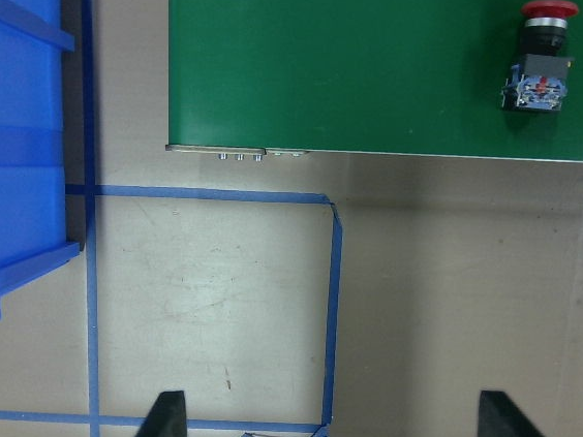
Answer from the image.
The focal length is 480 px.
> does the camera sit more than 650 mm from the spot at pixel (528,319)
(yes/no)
no
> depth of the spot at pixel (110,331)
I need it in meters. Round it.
approximately 0.49 m
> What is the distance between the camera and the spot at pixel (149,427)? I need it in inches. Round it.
approximately 5 in
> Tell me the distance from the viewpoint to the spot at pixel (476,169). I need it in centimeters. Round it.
approximately 45 cm
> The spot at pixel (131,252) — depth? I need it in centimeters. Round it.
approximately 47 cm
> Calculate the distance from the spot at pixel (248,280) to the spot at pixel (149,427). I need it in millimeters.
approximately 354 mm
